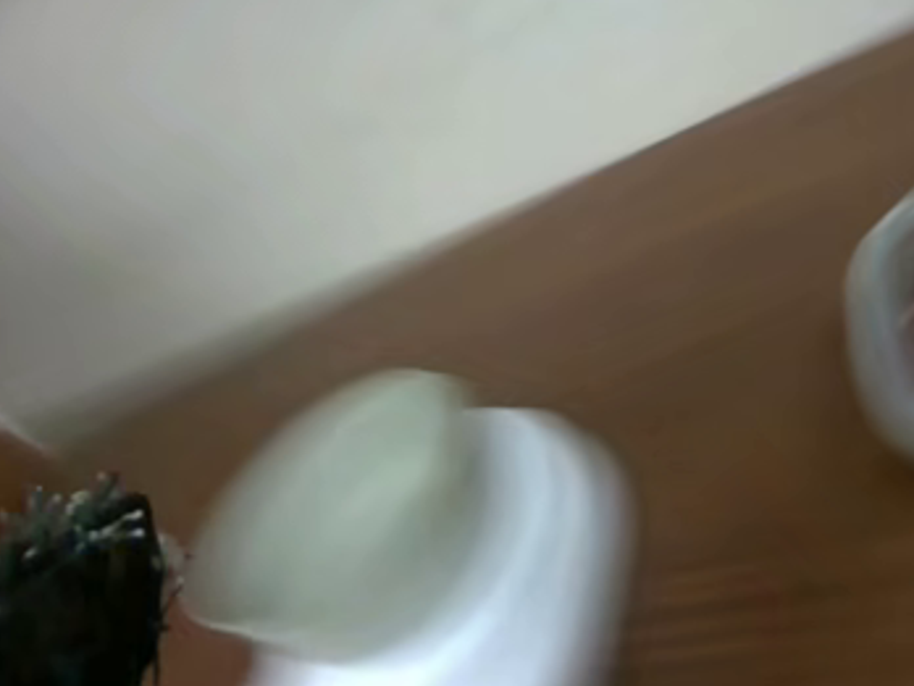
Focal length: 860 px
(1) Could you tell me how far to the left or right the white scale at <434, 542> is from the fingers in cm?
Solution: 5.2 cm to the left
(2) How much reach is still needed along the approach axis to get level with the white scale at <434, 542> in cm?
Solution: 15.1 cm
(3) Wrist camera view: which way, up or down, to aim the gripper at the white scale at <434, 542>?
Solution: down
